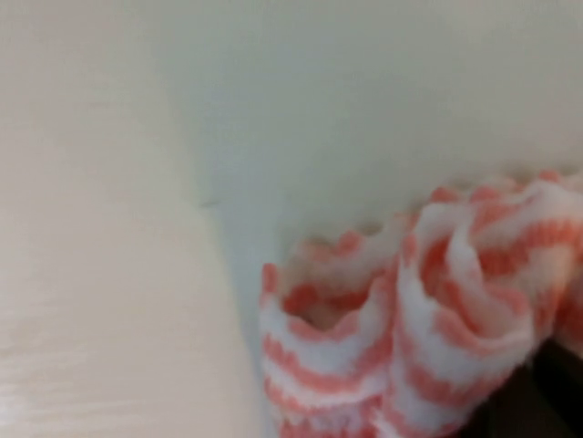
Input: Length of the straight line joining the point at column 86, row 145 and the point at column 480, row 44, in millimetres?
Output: Estimated: 95 mm.
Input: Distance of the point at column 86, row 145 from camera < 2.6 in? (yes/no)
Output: no
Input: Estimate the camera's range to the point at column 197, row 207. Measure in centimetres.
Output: Its depth is about 13.2 cm.
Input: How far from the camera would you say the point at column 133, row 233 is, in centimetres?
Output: About 13.3 cm.
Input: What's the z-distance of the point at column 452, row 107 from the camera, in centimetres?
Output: It's 12.9 cm away.
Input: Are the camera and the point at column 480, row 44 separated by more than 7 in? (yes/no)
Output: no
